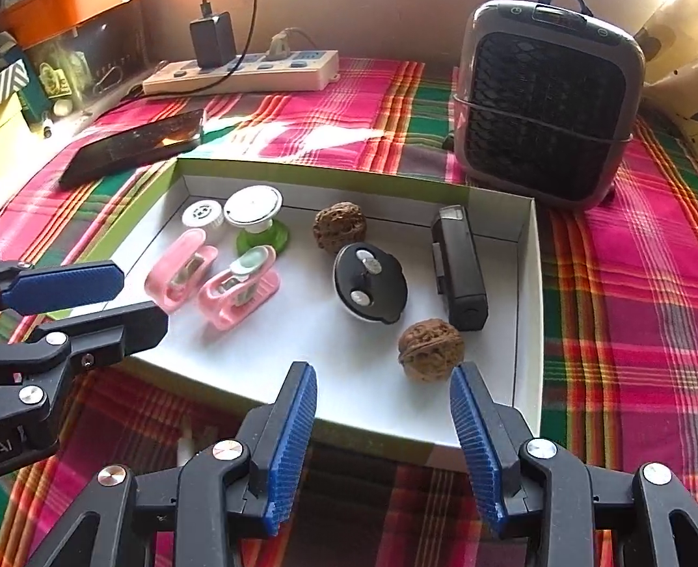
The range from the camera to point (548,396) is 17 cm.
The scene depth at point (88,118) is 46 cm.
The photo places point (172,415) at a depth of 17 cm.
Along the camera's viewing axis, point (208,118) is 37 cm out.
The range from the camera to point (214,283) is 20 cm.
From the viewpoint of this photo, point (675,201) is 26 cm away.
The estimated depth of point (73,346) from the camera is 10 cm.
From point (214,283) to point (73,346) it is 10 cm.
